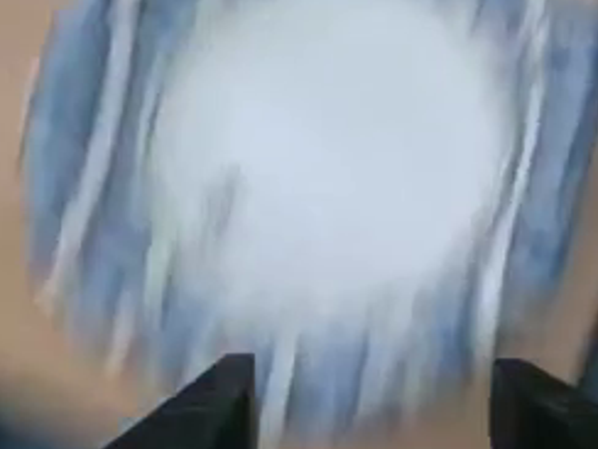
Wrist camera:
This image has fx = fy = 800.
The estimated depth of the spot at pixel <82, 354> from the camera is 32 centimeters.
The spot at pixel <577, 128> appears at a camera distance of 23 centimeters.
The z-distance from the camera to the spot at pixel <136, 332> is 26 centimeters.
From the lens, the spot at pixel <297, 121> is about 29 centimeters away.
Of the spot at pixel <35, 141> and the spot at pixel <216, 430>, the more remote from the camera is the spot at pixel <35, 141>.
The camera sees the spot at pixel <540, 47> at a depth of 24 centimeters.
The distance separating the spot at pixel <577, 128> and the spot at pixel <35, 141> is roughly 17 centimeters.
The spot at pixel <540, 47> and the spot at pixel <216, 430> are 19 centimeters apart.
